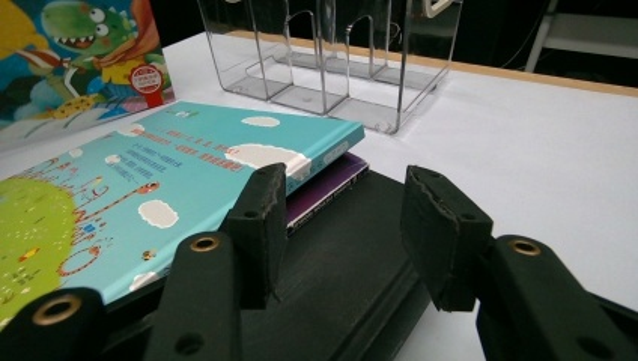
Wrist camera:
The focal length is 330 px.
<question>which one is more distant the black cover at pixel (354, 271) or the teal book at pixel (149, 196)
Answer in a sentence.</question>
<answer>Between the black cover at pixel (354, 271) and the teal book at pixel (149, 196), the object deeper in the scene is the teal book.</answer>
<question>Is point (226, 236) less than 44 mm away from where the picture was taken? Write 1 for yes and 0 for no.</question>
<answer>0</answer>
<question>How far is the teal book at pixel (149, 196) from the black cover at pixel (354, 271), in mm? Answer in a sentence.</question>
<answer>The teal book at pixel (149, 196) and the black cover at pixel (354, 271) are 119 mm apart.</answer>
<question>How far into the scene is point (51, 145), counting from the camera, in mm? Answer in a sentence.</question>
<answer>From the lens, point (51, 145) is about 344 mm away.</answer>
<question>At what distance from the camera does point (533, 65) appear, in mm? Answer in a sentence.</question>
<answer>Seen from the camera, point (533, 65) lies at a depth of 1530 mm.</answer>
